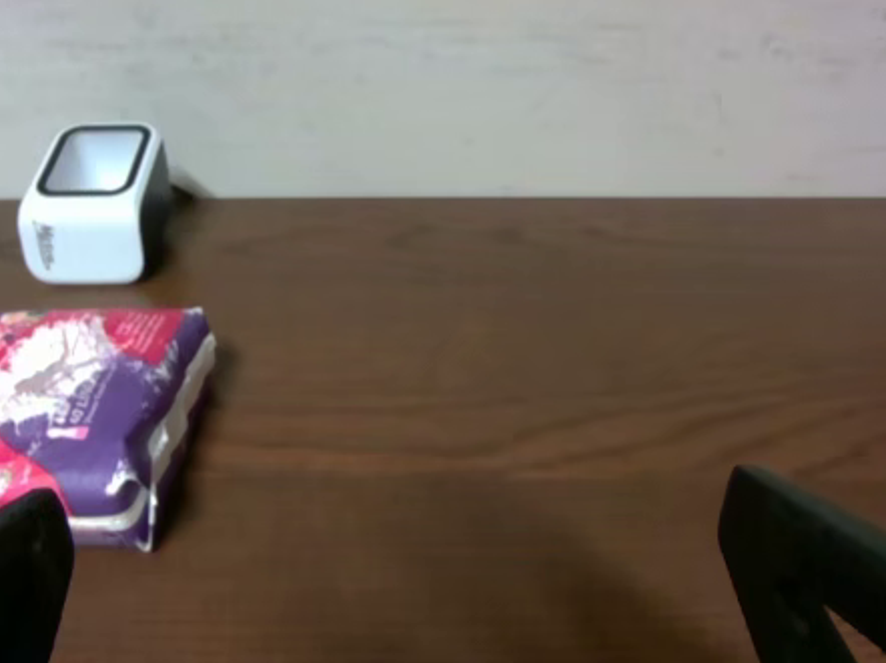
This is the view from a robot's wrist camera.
Q1. Which wording, farther from or closer to, turns 'the scanner is ___ the lens than the purple pack' into a correct statement?
A1. Farther from

Q2. In image coordinates where y increases downward, which object has the bigger y value: the purple pack or the scanner?
A2. The purple pack

Q3. If both were identical tools, which would look smaller to this wrist camera, the purple pack or the scanner?
A3. The scanner

